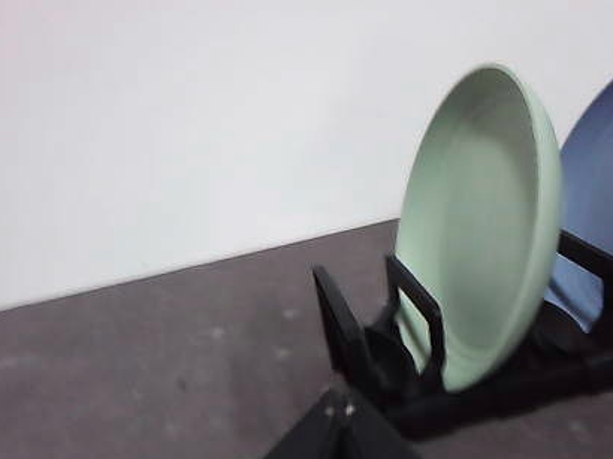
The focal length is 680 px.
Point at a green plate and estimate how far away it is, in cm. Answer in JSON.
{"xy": [480, 222], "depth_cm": 43.4}
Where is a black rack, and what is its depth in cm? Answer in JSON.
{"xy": [562, 362], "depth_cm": 40.7}
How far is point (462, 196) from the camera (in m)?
0.46
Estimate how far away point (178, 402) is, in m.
0.48
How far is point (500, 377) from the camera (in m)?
0.40
